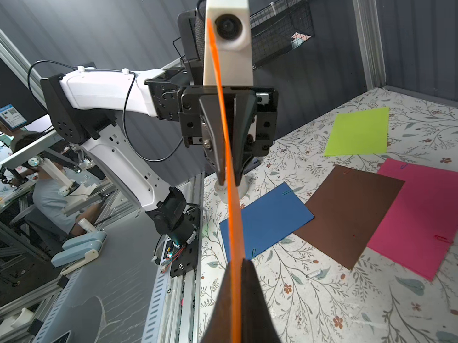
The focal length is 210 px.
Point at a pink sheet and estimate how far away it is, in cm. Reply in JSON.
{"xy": [414, 235], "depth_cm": 34.1}
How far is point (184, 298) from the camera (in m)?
0.449
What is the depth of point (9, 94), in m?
0.709
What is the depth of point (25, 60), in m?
0.633
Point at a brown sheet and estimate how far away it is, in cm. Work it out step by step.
Location: (349, 203)
Endpoints: (317, 189), (377, 226)
Span in pixels = sqrt((377 - 317)**2 + (226 - 189)**2) = 70 px
Physical span ~ 14.3 cm
Depth = focal length * physical span / span in pixels = 210 * 14.3 / 70 = 42.9 cm
